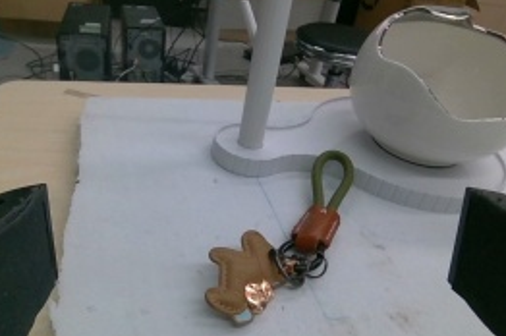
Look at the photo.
<question>If this image were split down the middle into two tiles, which tile would hold the bowl @ (447,89), right or left?</question>
<answer>right</answer>
<question>If a sorter got both items wrong, which would it have put in the 'small' bin: the brown leather charm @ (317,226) or the bowl @ (447,89)?</question>
<answer>the bowl</answer>
<question>If you could just squeeze the brown leather charm through an opening, would the bowl @ (447,89) make it through that same opening?</question>
<answer>no</answer>
